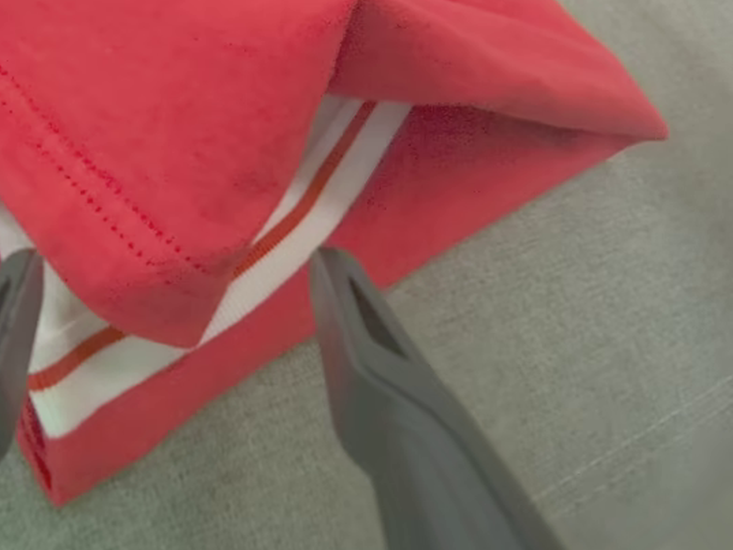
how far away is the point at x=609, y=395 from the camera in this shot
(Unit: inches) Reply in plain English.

I'd estimate 7.7 in.

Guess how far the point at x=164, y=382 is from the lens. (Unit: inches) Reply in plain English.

Maybe 4.8 in.

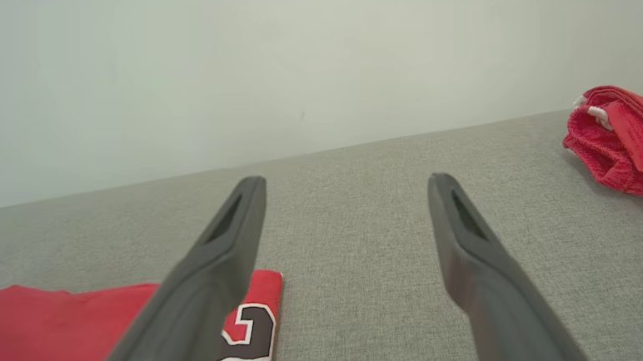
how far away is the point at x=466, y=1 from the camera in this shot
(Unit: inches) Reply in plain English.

I'd estimate 21.5 in.

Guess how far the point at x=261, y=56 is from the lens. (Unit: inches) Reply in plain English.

Maybe 24.2 in.

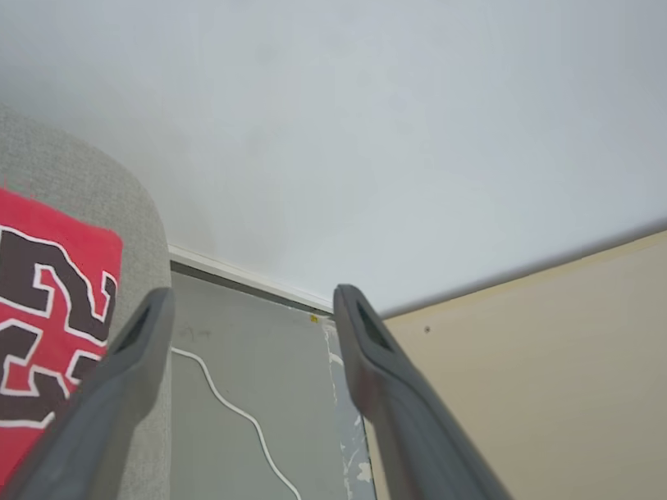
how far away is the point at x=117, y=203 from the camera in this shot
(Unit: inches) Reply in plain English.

I'd estimate 11.7 in.

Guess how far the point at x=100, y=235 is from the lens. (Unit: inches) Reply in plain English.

Maybe 8.3 in.

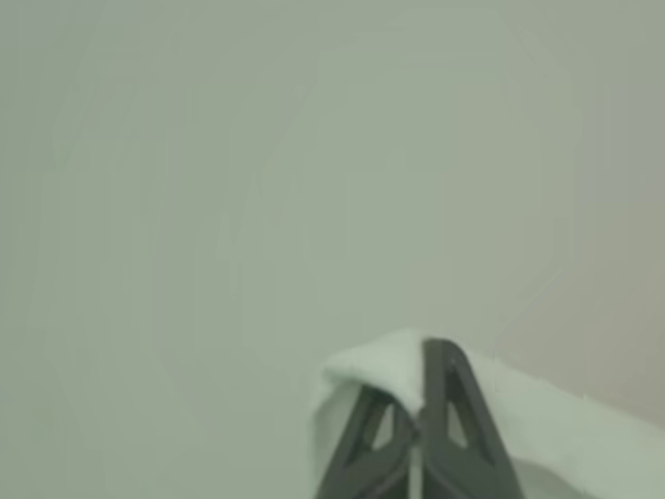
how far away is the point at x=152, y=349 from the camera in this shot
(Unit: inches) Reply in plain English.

I'd estimate 10.9 in.

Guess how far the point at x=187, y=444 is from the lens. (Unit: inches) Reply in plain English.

Maybe 10.9 in.

